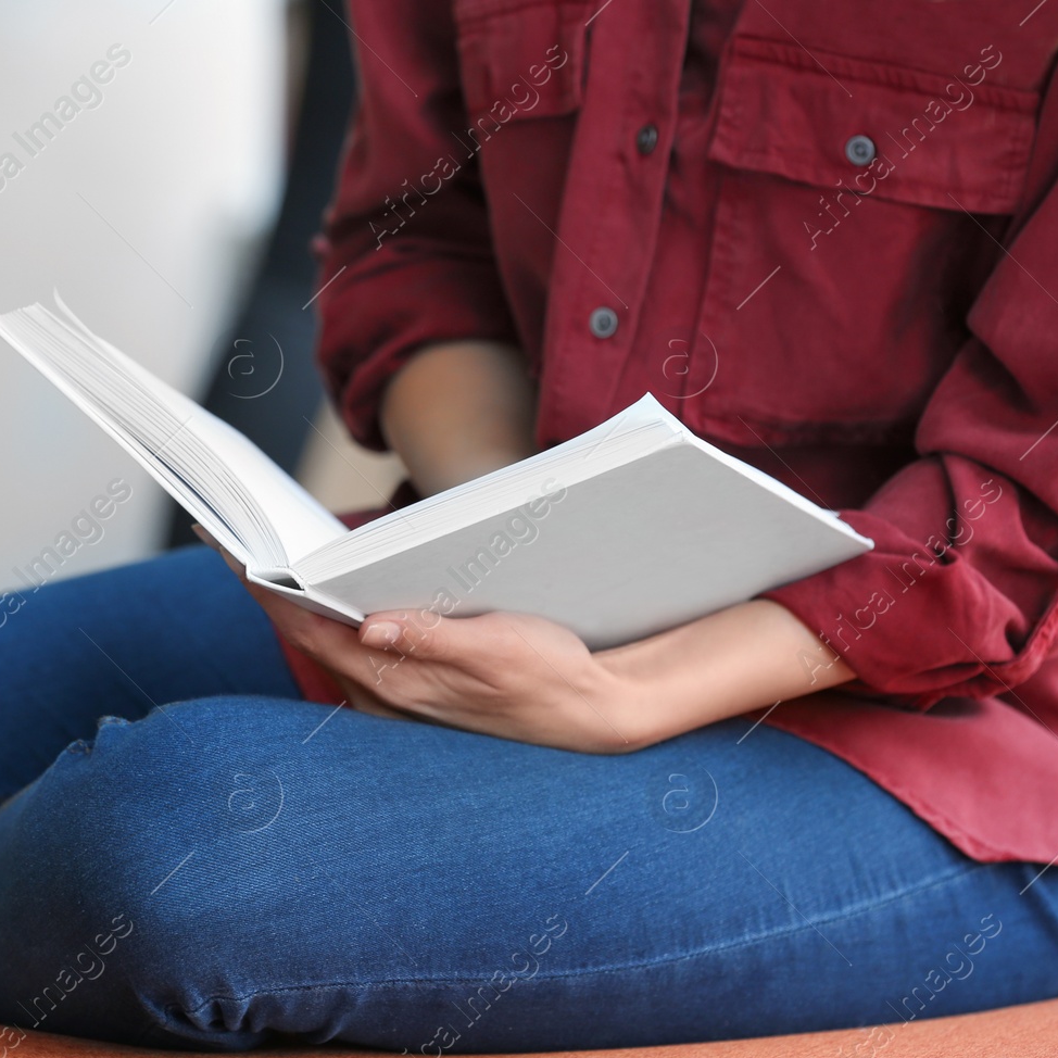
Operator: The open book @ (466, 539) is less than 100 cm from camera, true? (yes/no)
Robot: Yes
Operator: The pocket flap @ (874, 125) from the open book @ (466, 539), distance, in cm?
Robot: 23.6 cm
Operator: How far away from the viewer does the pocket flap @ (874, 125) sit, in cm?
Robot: 77.5 cm
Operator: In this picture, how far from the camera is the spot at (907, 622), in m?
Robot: 0.714 m
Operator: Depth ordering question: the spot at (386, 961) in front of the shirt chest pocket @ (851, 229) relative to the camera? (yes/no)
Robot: Yes
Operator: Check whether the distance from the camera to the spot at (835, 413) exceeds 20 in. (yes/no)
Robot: Yes
